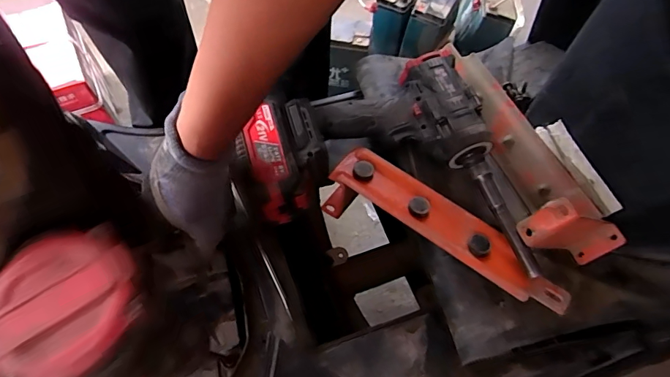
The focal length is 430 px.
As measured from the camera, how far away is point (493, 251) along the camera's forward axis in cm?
39.0

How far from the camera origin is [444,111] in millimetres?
419

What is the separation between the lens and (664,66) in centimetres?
31.5

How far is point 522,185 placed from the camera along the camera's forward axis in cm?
44.5

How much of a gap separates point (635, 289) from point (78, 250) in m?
0.476

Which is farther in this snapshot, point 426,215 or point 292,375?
point 426,215

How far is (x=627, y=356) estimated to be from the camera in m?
0.397

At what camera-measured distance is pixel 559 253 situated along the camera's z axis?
427 millimetres

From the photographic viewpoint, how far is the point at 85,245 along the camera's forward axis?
0.160 meters

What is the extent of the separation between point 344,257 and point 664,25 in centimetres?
33.9

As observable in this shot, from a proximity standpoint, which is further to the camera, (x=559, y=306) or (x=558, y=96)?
(x=558, y=96)

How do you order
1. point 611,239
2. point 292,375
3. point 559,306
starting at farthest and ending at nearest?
point 611,239, point 559,306, point 292,375

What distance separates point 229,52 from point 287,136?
13.6 centimetres

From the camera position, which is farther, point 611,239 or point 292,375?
point 611,239

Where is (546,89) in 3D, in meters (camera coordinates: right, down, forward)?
(0.229, -0.108, 0.467)

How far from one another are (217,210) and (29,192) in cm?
21.1

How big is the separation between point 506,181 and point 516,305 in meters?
0.146

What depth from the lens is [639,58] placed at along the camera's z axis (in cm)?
33.3

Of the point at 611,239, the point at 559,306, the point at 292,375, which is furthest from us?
the point at 611,239

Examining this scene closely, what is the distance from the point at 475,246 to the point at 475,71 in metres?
0.225

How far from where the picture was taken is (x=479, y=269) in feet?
1.215

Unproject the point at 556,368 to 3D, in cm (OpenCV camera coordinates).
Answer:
(20.1, 16.4, 39.1)

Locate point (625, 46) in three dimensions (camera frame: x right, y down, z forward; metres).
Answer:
(0.235, -0.115, 0.348)
